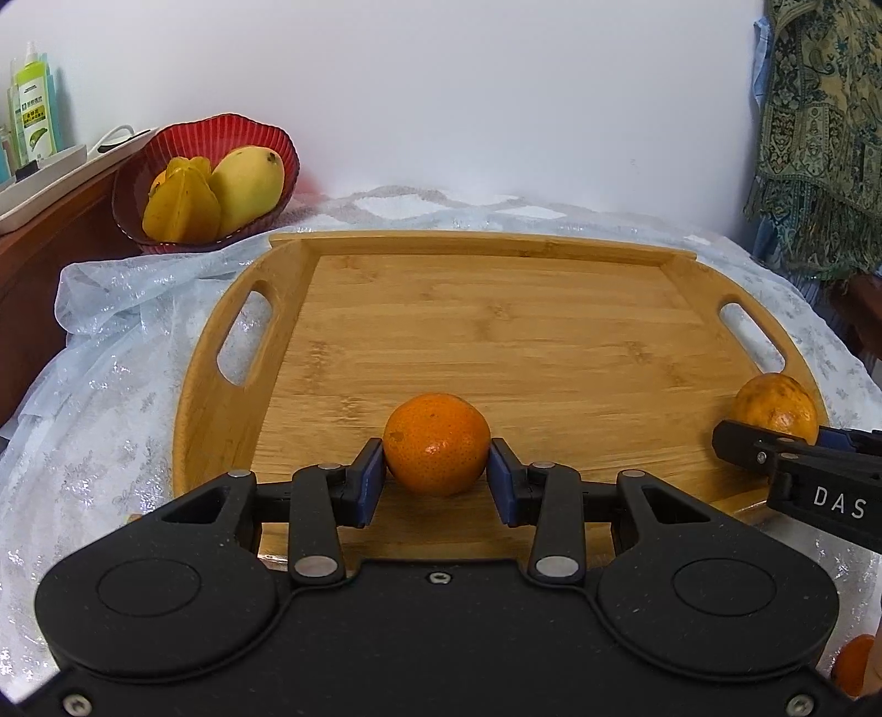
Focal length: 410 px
<question>Which side of the starfruit is the small bright tangerine @ (437, 443) not on, left or right? Answer in JSON.</question>
<answer>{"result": "left"}</answer>
<question>A vertical line sweeps across the photo from left to right. Which does it reach last, the mango or the small bright tangerine @ (437, 443)? Answer in JSON.</question>
<answer>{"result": "the small bright tangerine"}</answer>
<question>To make the small bright tangerine @ (437, 443) as far from the camera as the starfruit, which way would the small bright tangerine @ (437, 443) need to move, away from the camera or toward the camera? Answer in JSON.</question>
<answer>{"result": "away from the camera"}</answer>
<question>If a marble started at the mango and rolled straight toward the right edge of the photo, would it cross the photo's centre line? Answer in JSON.</question>
<answer>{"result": "yes"}</answer>
<question>Which vertical edge of the picture, right or left, is furthest from the starfruit? Answer in JSON.</question>
<answer>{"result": "right"}</answer>
<question>In the OpenGL convention, where the camera looks down the negative z axis, which object has a z value nearer to zero, the starfruit or the small bright tangerine @ (437, 443)? Answer in JSON.</question>
<answer>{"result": "the small bright tangerine"}</answer>
